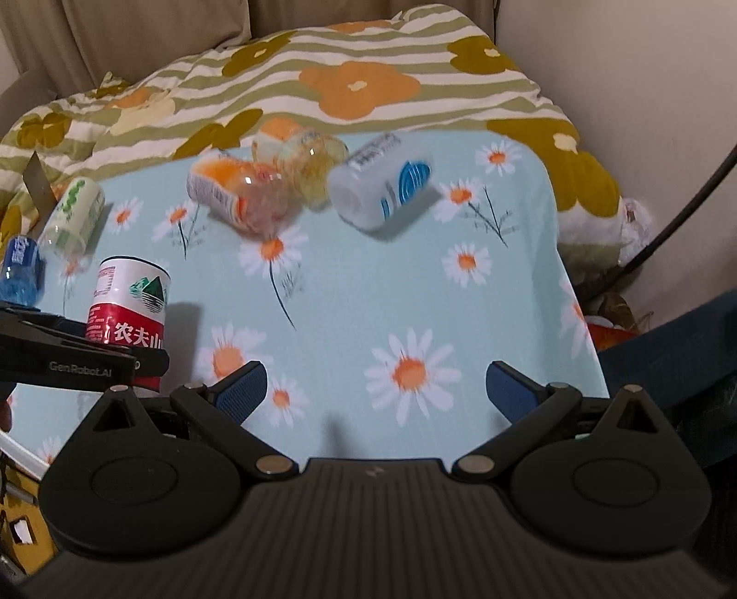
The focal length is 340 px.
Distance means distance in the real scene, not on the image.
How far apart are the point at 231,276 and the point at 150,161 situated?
0.690m

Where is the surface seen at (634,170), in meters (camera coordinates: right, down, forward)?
(0.576, -0.256, 0.568)

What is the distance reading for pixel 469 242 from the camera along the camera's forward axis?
10.79 inches

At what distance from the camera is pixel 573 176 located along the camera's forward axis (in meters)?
0.400

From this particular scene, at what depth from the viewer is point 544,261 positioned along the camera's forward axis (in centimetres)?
23.3

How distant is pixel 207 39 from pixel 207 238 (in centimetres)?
126.8

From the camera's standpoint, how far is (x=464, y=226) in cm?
28.2

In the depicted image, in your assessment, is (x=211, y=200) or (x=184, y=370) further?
(x=211, y=200)

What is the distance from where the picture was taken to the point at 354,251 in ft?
0.905

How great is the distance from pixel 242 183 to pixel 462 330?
202 mm

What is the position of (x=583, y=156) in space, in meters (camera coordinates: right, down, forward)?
(0.315, -0.194, 0.421)

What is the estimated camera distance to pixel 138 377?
0.148 m

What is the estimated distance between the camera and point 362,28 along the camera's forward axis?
3.143 ft

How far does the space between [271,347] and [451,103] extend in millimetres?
650

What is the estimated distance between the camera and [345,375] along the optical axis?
22.7 cm

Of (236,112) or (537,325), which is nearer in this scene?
(537,325)

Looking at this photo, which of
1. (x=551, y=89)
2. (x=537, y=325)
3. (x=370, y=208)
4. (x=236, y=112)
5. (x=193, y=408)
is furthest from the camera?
(x=551, y=89)

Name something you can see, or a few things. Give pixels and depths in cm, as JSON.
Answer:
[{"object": "orange cup", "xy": [231, 194], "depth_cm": 25.0}]
